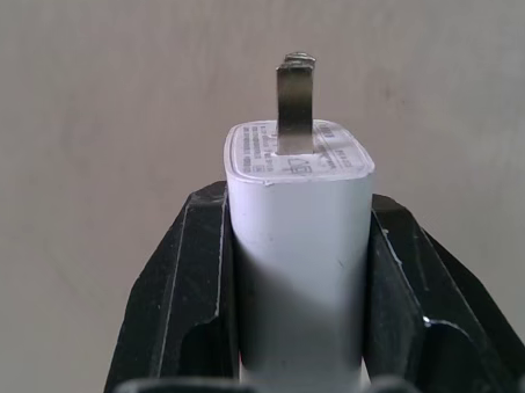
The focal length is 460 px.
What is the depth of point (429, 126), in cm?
13.8
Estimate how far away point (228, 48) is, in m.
0.12
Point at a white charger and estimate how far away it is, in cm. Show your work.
Position in the image: (298, 173)
Edges: (236, 238), (369, 227)
Size in pixels = √((369 − 236)² + (238 − 227)²) = 133 px
True size ≈ 2.1 cm
Depth = focal length × true size ÷ size in pixels = 460 × 2.1 ÷ 133 = 7.3 cm
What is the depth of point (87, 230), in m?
0.15
